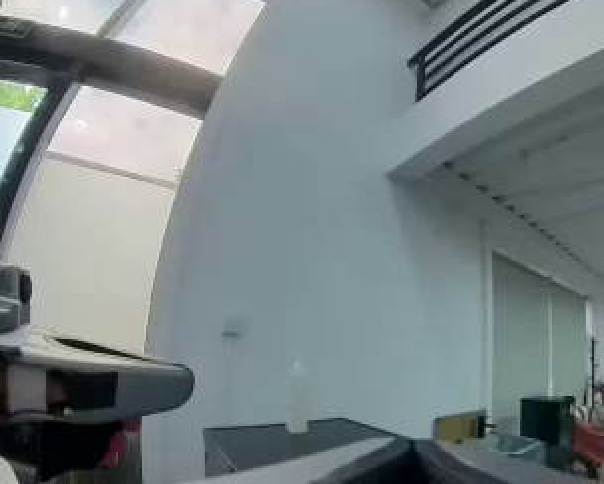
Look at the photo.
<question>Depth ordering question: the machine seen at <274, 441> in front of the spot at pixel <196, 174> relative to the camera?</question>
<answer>yes</answer>
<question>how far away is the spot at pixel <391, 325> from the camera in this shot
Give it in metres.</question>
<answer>1.720 m</answer>
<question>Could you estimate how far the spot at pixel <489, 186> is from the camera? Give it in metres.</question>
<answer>2.196 m</answer>
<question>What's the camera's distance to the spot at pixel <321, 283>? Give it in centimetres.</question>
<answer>164.6 cm</answer>
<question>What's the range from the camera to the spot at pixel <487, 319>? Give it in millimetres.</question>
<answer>2015 mm</answer>
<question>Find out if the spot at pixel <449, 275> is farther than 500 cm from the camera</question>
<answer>no</answer>
